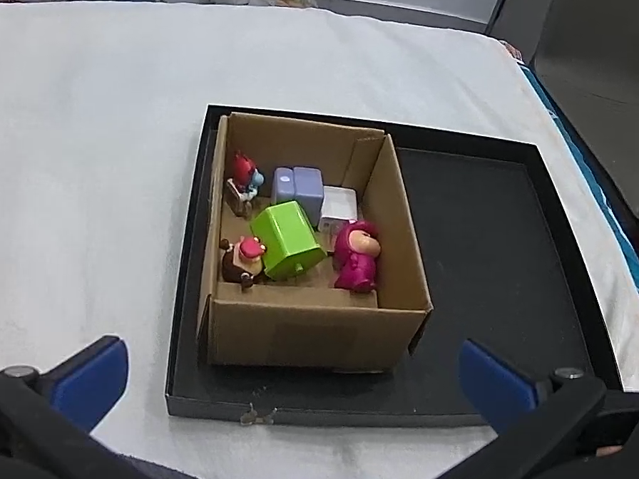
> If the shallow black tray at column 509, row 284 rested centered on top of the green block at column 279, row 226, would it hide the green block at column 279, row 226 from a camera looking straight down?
Yes
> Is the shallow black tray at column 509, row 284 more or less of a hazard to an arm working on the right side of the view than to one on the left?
More
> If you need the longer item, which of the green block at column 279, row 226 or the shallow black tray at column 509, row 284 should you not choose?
The green block
